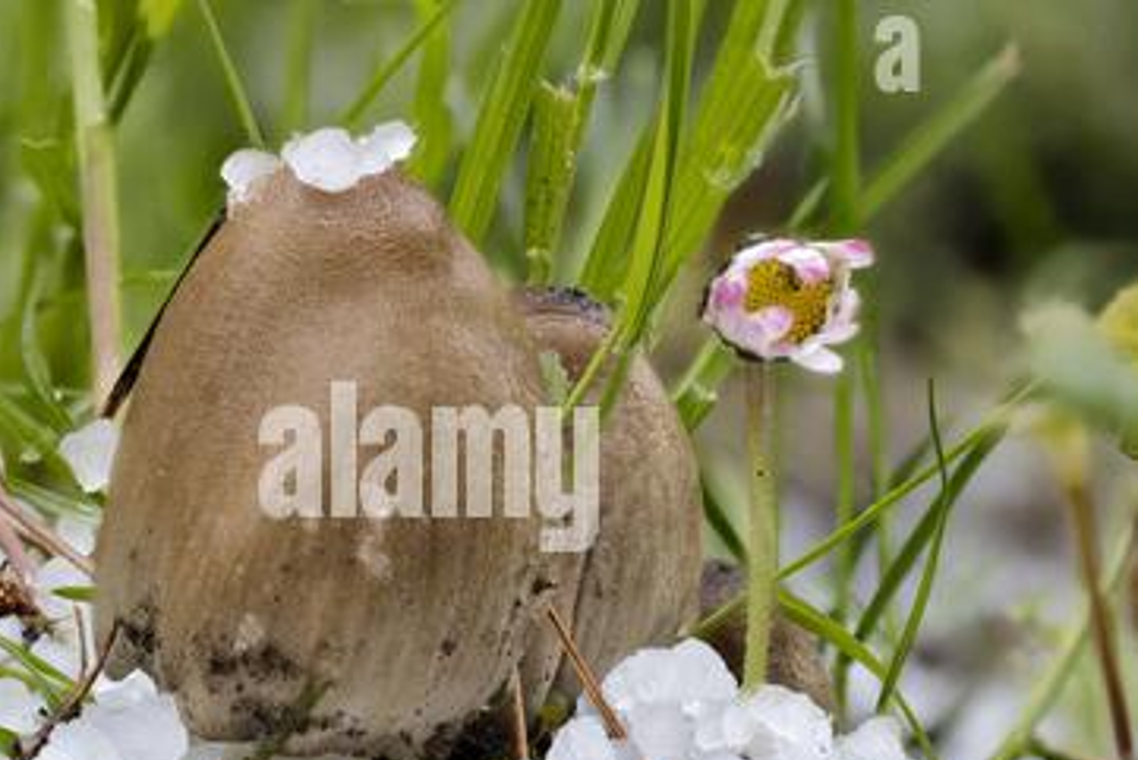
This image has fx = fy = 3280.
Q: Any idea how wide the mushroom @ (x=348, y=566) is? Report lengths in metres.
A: Looks like 0.049 meters.
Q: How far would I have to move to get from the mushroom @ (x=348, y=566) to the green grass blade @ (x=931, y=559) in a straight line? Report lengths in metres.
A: My estimate is 0.059 meters.
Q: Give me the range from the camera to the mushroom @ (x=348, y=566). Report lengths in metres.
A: It's about 0.278 meters away.
